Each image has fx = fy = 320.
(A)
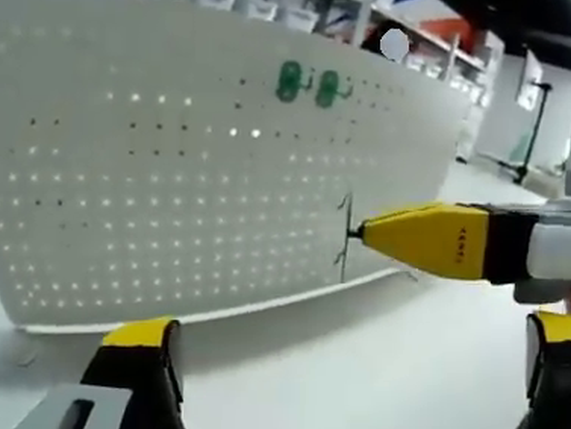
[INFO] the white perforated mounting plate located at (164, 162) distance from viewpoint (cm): 30
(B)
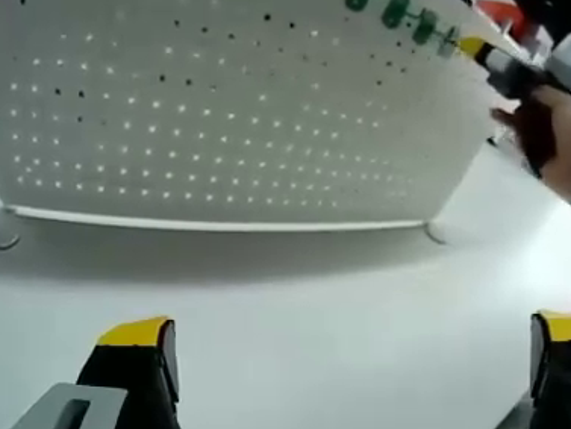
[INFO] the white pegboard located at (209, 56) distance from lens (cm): 26
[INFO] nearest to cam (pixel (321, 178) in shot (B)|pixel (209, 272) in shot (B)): pixel (209, 272) in shot (B)
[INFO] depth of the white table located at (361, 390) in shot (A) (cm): 35
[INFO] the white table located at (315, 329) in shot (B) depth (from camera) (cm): 34
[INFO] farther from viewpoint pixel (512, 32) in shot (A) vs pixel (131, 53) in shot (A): pixel (512, 32) in shot (A)
